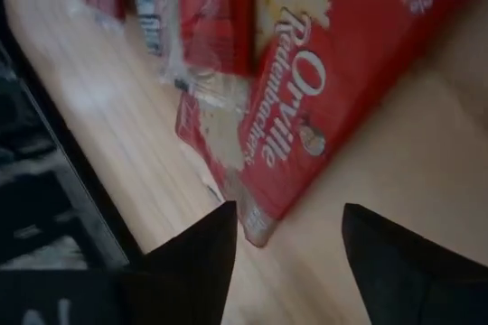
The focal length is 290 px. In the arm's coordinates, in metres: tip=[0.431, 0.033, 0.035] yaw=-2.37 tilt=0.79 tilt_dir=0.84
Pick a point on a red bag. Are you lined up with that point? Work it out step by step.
Red bag: pixel (290, 126)
Where the gripper would land, going straight down: (353, 181)
Error right in the picture ≈ -0.021 m
Error up in the picture ≈ 0.026 m
Picture right, in the arm's axes = (cos(yaw), sin(yaw)) = (cos(-2.37), sin(-2.37)) = (-0.717, -0.697)
Picture up, in the arm's axes = (-sin(yaw), cos(yaw)) = (0.697, -0.717)
Move = error right · picture right + error up · picture up = -0.021 · (-0.717, -0.697) + 0.026 · (0.697, -0.717) = (0.033, -0.004) m
New position = tip + move = (0.431, 0.033) + (0.033, -0.004) = (0.464, 0.029) m
Distance to move = √(0.033² + (-0.004)²) = 0.033 m
Lined up (within 0.02 m)? 0.033 ≥ 0.02, so no
